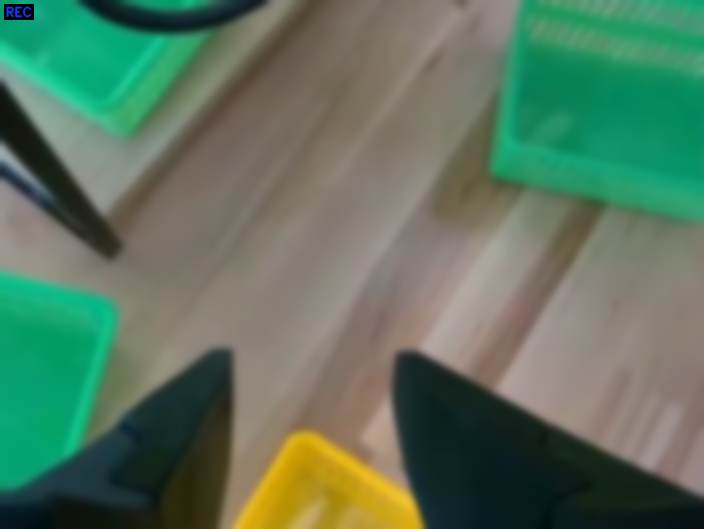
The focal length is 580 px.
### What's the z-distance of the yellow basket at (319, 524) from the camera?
About 28.0 cm.

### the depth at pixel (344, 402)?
About 29.9 cm.

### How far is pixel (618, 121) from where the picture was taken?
About 36.3 cm.

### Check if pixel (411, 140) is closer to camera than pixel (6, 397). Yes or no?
No.

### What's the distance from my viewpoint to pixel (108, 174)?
About 26.2 cm.

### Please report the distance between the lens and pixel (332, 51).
About 34.8 cm.

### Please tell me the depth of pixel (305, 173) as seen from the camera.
About 32.6 cm.

